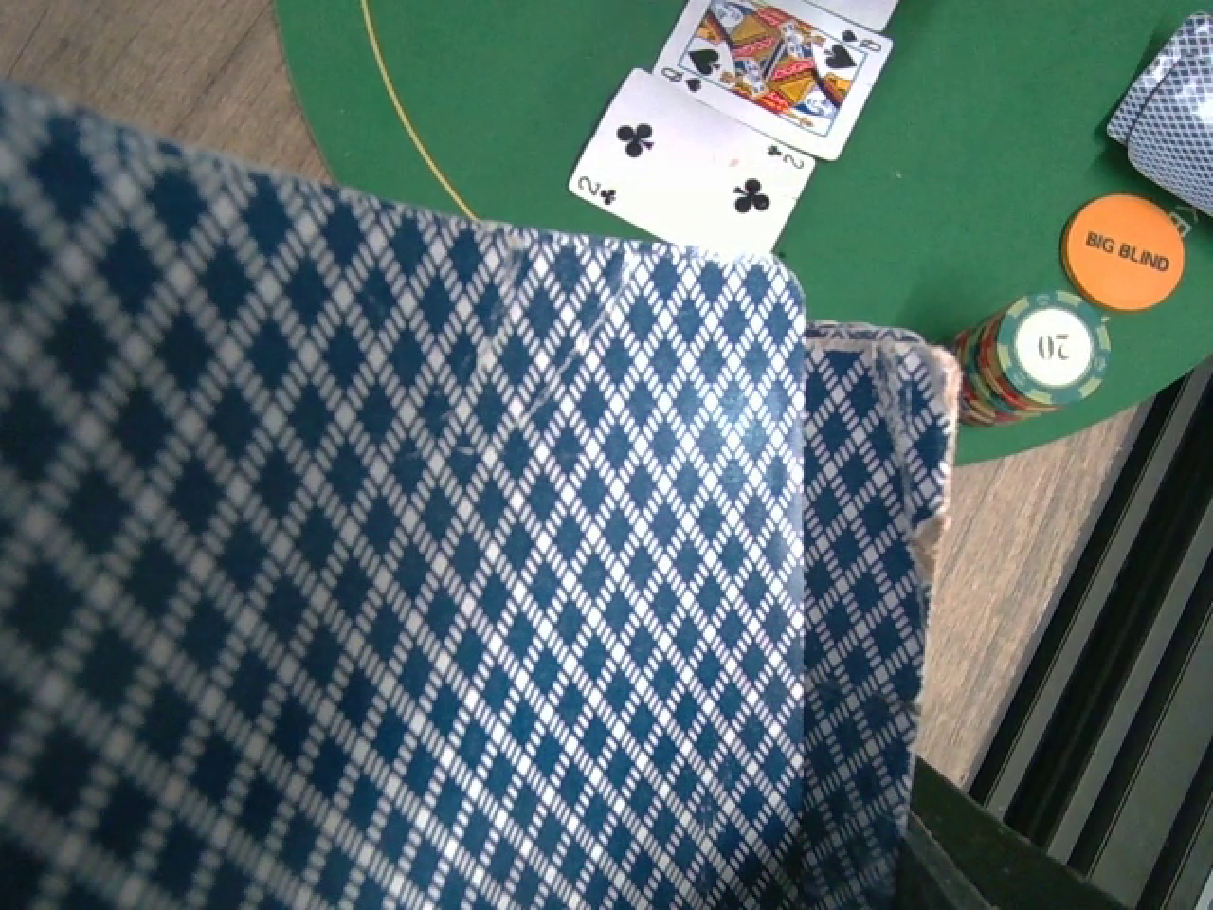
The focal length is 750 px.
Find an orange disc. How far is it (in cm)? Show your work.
Pixel: (1122, 247)
Edge pixels: (1123, 196), (1123, 309)
Size in pixels = 309 - 196 = 113 px
Real size ≈ 4.8 cm
Distance = focal length * real size / size in pixels = 750 * 4.8 / 113 = 31.9 cm
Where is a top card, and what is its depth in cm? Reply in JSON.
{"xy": [785, 67], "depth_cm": 30.7}
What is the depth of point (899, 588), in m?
0.06
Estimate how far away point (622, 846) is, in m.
0.06
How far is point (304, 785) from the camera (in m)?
0.05
